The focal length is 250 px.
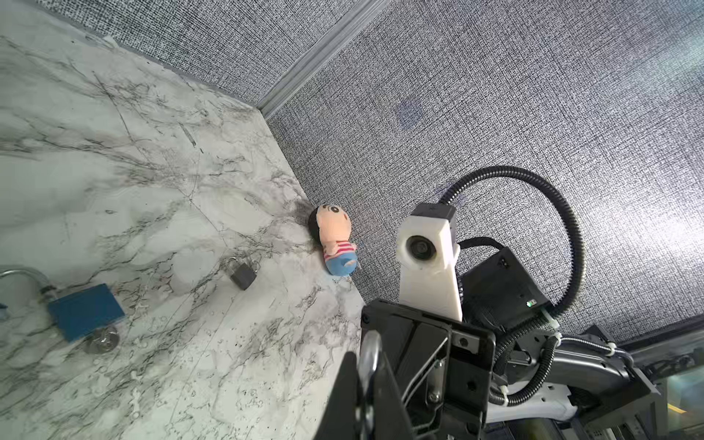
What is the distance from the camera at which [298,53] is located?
26.71 inches

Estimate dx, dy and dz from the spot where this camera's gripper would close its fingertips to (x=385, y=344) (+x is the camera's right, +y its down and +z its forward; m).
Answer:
(0.016, 0.024, 0.072)

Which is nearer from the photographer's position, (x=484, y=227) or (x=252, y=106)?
(x=484, y=227)

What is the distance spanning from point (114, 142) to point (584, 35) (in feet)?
2.942

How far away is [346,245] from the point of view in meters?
0.603

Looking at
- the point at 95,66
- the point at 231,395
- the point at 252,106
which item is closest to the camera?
the point at 231,395

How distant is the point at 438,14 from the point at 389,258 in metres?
0.610

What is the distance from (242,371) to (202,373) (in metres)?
0.050

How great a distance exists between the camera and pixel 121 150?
319 millimetres

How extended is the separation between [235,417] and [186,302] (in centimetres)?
13.6

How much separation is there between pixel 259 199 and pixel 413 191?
1.309ft

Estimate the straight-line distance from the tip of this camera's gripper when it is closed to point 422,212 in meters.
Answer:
0.113

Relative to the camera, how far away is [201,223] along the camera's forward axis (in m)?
0.367

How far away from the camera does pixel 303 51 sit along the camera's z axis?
0.680 m

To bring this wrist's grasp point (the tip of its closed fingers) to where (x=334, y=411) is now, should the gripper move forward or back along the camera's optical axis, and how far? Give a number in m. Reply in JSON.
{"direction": "back", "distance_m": 0.029}

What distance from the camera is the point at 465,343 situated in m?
0.183

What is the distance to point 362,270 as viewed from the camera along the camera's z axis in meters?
0.754

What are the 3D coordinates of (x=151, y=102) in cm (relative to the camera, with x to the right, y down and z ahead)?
(-34.1, -18.6, 39.7)

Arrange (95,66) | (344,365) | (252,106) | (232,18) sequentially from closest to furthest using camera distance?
(344,365) < (95,66) < (232,18) < (252,106)

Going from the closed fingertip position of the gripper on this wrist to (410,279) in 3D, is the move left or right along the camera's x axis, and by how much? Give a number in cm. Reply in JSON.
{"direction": "right", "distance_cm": 3.9}

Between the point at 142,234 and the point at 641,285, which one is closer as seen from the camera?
the point at 142,234

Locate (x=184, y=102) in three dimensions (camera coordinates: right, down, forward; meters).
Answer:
(-0.336, -0.217, 0.462)

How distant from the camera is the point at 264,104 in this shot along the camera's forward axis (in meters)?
0.744

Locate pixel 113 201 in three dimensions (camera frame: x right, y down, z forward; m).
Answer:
(-0.287, -0.026, 0.282)

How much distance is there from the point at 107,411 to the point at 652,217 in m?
0.943

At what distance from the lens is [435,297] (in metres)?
0.191

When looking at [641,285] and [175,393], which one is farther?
[641,285]
